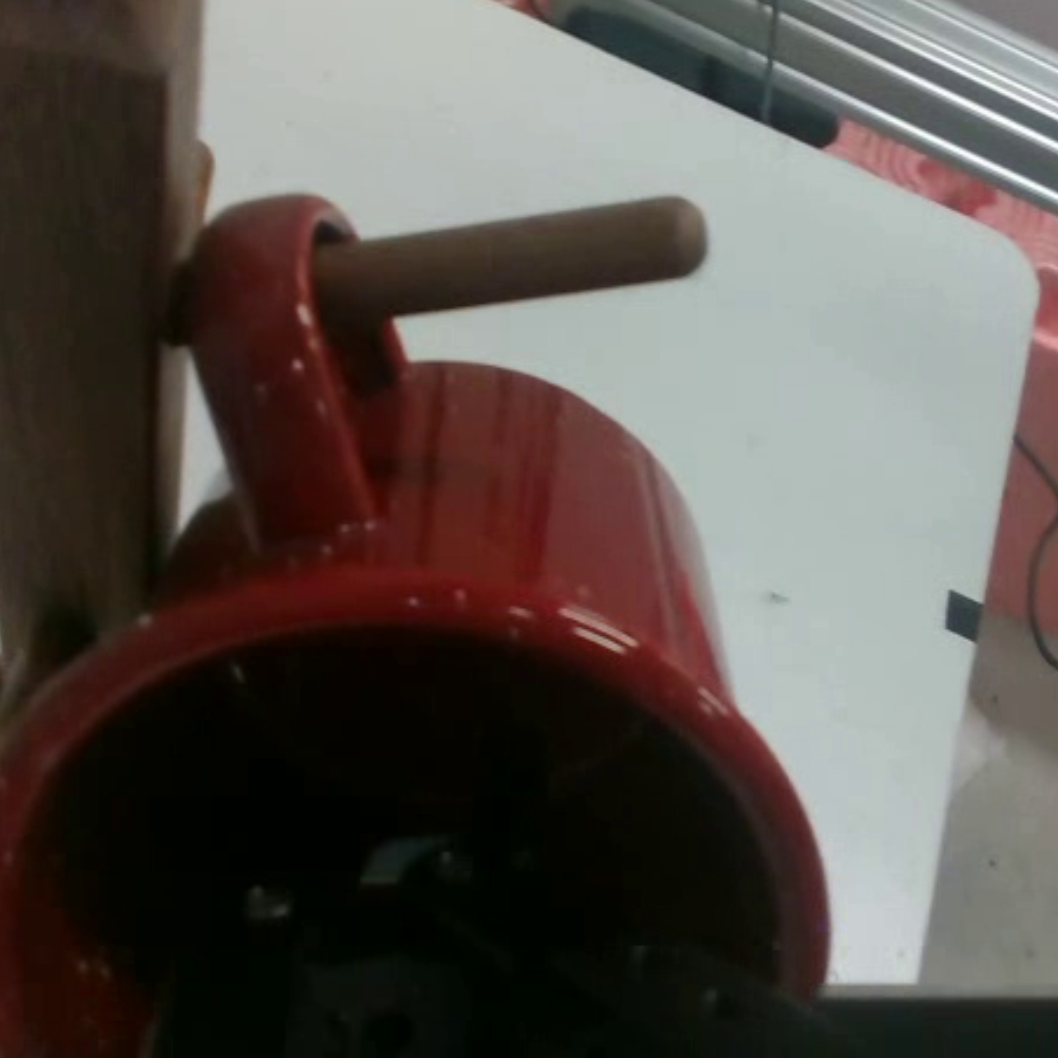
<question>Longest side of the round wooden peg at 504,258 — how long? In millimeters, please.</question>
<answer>43 mm</answer>
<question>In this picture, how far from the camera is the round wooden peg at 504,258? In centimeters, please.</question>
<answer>15.4 cm</answer>
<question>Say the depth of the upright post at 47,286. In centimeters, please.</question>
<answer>15.1 cm</answer>
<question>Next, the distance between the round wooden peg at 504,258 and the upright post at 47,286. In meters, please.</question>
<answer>0.048 m</answer>
